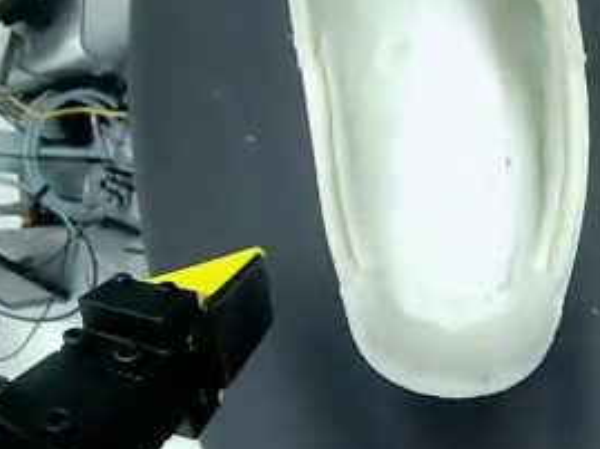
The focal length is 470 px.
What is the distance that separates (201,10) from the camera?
0.231 metres

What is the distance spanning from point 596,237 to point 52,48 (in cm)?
101.4

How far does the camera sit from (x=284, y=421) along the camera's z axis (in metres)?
0.243

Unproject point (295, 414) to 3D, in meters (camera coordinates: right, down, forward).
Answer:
(-0.008, 0.101, 0.240)

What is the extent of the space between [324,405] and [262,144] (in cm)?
13.3

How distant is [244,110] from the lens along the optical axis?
0.227 m

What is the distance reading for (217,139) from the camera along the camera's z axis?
9.21 inches

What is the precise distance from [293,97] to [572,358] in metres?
0.177

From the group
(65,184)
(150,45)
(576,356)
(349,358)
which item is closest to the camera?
(576,356)

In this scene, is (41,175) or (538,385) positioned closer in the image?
(538,385)

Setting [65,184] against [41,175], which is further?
[65,184]

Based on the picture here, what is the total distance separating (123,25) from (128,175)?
319 millimetres

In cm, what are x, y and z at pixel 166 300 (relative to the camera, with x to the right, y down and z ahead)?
(-2.7, 1.6, 9.2)

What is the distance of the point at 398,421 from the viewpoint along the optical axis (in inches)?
8.63

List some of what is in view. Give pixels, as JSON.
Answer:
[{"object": "shoe", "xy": [440, 14]}]

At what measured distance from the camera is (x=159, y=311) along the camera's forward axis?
0.087 metres

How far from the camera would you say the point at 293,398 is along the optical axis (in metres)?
0.238

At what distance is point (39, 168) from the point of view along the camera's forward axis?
88.3 centimetres
